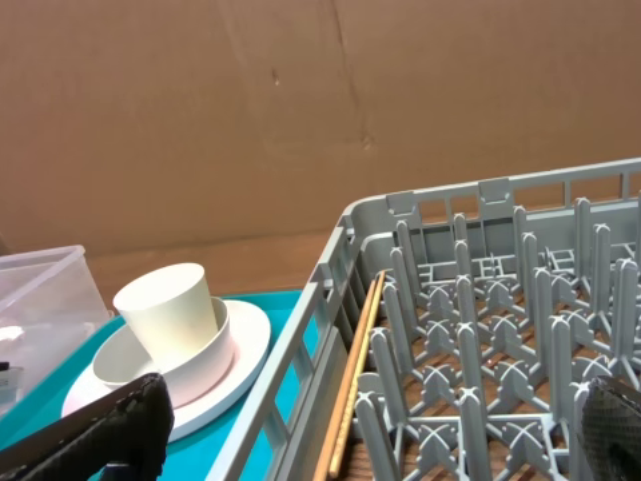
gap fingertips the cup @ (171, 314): 0.32 meters.
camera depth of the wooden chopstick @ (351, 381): 0.32 meters.
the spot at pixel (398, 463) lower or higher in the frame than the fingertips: Lower.
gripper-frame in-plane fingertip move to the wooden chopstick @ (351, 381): Left by 0.02 meters; down by 0.16 meters.
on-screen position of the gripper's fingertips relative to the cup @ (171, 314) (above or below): Below.
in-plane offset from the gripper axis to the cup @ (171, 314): Left by 0.17 meters; down by 0.14 meters.
